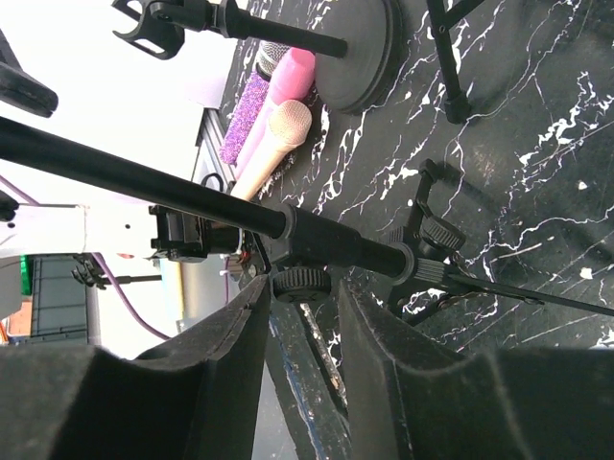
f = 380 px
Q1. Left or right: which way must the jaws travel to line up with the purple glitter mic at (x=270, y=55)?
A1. left

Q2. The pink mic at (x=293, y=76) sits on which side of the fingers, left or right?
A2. left

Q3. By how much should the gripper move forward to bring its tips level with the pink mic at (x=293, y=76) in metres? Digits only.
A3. 0.313

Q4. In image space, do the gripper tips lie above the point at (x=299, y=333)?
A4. yes

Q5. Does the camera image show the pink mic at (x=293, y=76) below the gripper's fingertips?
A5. no

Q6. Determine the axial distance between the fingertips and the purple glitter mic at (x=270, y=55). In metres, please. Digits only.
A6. 0.359

